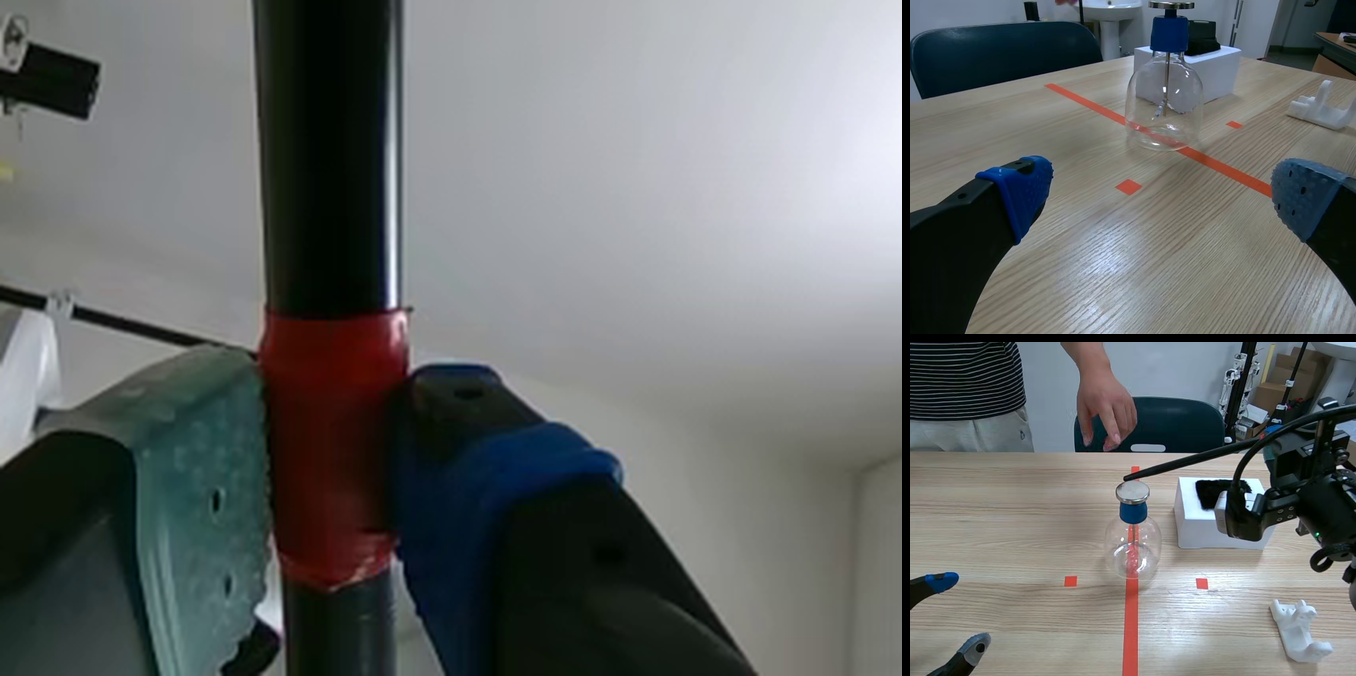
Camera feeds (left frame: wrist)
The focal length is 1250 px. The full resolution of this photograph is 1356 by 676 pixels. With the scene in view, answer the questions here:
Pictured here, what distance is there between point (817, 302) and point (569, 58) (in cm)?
78.1

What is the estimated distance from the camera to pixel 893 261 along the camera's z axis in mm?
2069

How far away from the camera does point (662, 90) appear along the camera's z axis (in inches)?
69.24

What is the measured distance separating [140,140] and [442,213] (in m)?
0.526

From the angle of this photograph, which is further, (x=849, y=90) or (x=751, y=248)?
(x=751, y=248)

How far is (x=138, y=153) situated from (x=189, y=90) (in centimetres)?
24.6

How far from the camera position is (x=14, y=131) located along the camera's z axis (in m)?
2.127

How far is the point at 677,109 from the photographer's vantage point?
5.874 ft

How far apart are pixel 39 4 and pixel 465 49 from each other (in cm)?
61.9

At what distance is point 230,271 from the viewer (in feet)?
8.118

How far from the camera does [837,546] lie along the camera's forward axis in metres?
2.895

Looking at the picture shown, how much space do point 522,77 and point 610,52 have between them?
14.6 cm

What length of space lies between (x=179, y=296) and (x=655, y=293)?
0.995 meters

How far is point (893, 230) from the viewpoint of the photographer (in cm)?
198.7

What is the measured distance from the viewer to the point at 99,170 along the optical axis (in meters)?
2.190

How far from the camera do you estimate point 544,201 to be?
2083 mm

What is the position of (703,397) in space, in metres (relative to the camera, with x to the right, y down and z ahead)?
(0.548, 0.132, 2.706)

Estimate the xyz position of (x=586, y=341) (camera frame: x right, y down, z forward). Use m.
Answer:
(0.275, 0.007, 2.547)

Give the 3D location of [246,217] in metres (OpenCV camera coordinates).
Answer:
(-0.370, -0.218, 2.256)
